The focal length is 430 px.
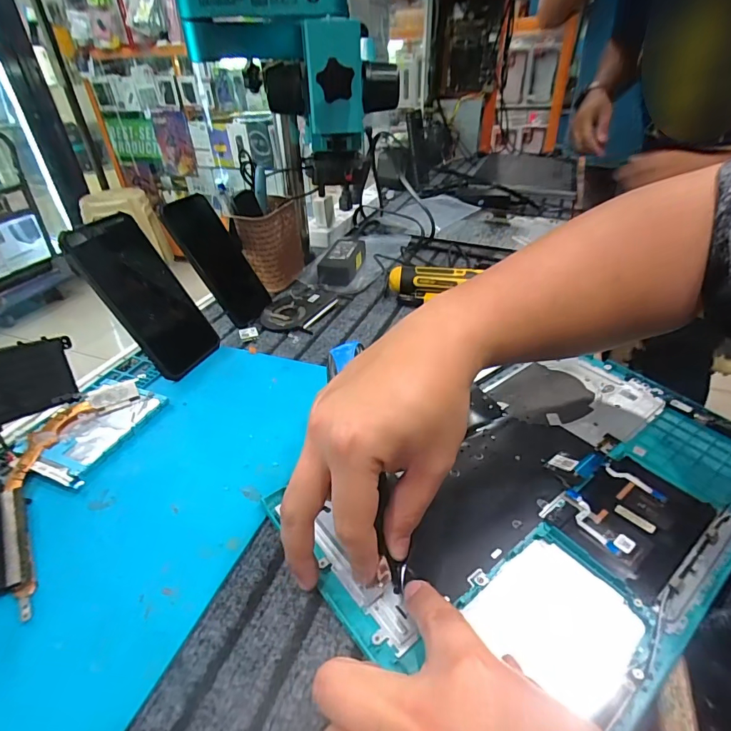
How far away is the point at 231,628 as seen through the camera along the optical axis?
0.257 meters

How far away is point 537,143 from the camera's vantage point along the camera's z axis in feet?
5.821

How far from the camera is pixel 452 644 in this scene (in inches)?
7.27

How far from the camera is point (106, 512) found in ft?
1.055

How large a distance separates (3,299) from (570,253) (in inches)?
111.26

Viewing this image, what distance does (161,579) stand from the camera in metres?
0.280

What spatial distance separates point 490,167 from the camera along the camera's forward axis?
1139 mm

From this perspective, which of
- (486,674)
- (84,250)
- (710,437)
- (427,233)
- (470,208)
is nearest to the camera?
(486,674)

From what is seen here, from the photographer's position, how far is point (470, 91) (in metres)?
1.325

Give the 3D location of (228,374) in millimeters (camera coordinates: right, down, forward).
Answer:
(-143, 9, 455)

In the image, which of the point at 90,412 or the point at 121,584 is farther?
the point at 90,412

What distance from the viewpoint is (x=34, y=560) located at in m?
0.289

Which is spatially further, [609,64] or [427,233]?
[609,64]

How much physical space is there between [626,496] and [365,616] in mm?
210

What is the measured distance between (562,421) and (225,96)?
2486 millimetres

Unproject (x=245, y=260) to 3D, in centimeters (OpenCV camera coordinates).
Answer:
(-16.0, -14.0, 57.8)

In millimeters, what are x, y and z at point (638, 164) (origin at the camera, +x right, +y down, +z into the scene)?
(474, -348, 754)

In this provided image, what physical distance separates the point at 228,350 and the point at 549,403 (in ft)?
1.120

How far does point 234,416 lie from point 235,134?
7.881 feet

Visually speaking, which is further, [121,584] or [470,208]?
[470,208]

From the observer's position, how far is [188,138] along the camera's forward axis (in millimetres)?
2474

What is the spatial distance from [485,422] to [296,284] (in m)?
0.351

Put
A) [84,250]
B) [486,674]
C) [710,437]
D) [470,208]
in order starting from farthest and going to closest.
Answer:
[470,208] → [84,250] → [710,437] → [486,674]
